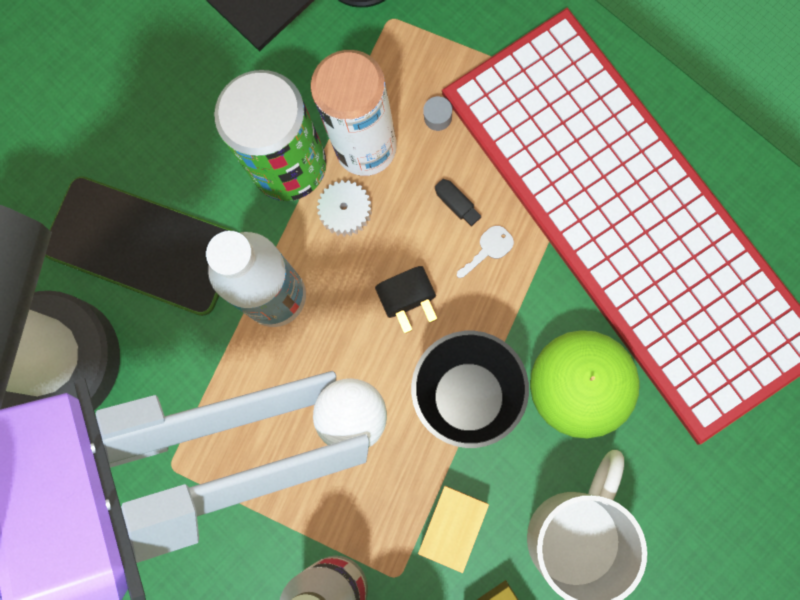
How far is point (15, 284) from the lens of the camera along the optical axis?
353mm

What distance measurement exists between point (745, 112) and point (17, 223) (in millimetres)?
1467

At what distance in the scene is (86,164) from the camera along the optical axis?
783 millimetres

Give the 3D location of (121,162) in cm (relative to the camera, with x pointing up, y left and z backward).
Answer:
(12.0, 24.3, -78.1)

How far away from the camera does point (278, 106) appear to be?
0.649 metres

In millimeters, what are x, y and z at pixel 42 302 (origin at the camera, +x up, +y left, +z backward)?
(-2, 290, -725)

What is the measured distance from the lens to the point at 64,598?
38.3 centimetres

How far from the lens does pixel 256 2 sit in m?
0.657

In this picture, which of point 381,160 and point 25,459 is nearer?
point 25,459

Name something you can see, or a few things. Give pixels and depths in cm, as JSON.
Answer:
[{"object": "plug", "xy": [407, 295], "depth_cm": 71.7}, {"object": "block", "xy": [453, 529], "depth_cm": 67.4}]

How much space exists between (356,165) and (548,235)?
167 mm

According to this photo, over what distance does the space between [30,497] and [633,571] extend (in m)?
0.399

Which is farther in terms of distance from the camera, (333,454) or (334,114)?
(334,114)

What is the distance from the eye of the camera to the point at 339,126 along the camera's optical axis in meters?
0.652

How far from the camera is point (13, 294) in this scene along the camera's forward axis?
35.3cm

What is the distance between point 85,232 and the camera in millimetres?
762

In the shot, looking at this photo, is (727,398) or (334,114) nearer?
(334,114)

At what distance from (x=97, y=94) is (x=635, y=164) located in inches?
18.54
